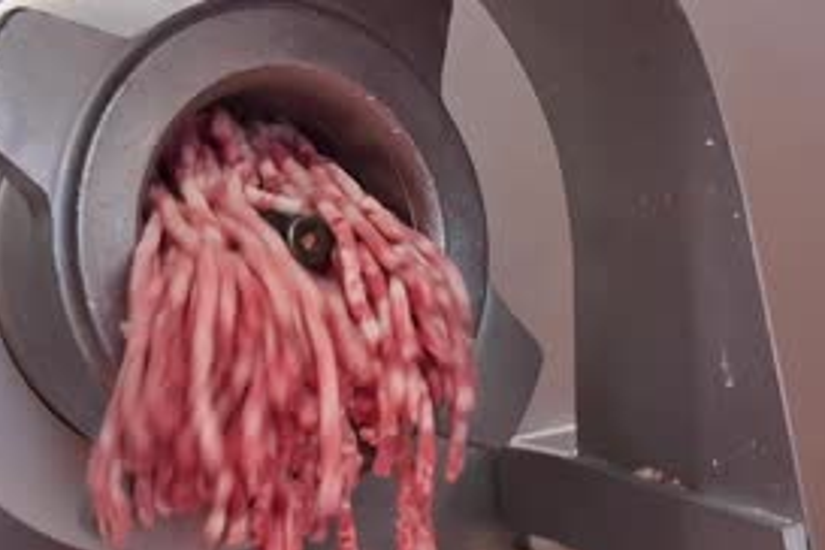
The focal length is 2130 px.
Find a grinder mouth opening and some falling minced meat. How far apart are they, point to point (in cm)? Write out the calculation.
Grinder mouth opening: at (327, 131), depth ~ 112.2 cm
Falling minced meat: at (282, 364), depth ~ 102.5 cm
Gap across the image ~ 13.0 cm
Depth gap = 112.2 - 102.5 = 9.7 cm
Distance = sqrt(gap across the image**2 + depth gap**2) = sqrt(13.0**2 + 9.7**2) = 16.2 cm
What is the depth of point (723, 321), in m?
1.11
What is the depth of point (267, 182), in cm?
108.1
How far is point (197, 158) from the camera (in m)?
1.07
